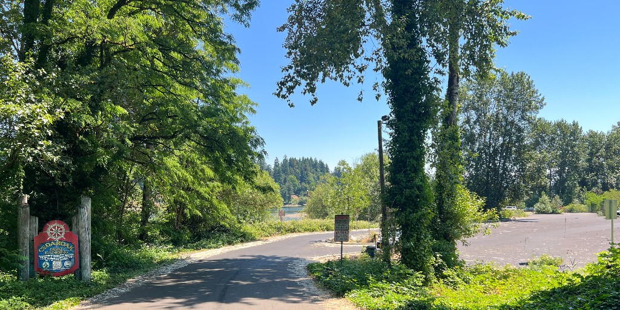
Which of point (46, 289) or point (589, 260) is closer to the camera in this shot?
point (46, 289)

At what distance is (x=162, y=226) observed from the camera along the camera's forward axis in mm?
22781

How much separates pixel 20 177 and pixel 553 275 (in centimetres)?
1461

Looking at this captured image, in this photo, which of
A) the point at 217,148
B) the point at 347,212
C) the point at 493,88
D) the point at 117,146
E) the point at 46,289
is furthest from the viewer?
the point at 493,88

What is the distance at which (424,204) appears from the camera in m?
13.4

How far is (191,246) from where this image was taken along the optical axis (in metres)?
22.9

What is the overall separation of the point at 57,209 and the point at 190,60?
6.45 m

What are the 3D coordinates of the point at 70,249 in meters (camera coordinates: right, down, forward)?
(-6.49, 2.57, 10.73)

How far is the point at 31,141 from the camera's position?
8.92 meters

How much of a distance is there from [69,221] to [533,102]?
172 feet

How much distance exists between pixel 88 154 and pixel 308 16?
30.0 feet

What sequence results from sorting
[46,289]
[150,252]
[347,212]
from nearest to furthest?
[46,289] → [150,252] → [347,212]

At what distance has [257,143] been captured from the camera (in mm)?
15188

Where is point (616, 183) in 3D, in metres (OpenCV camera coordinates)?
(61.34, 5.76, 79.38)

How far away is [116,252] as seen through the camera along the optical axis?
44.8 feet

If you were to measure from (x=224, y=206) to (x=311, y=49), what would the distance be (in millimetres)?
13503

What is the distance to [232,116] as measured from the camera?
15398 millimetres

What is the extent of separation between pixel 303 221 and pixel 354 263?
25.9 metres

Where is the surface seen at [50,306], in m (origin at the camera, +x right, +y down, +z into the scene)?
(-5.40, 3.15, 8.25)

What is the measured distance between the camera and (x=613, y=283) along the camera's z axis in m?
7.98

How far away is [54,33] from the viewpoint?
1075cm

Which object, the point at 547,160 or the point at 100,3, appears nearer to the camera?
the point at 100,3

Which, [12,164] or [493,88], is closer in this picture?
[12,164]
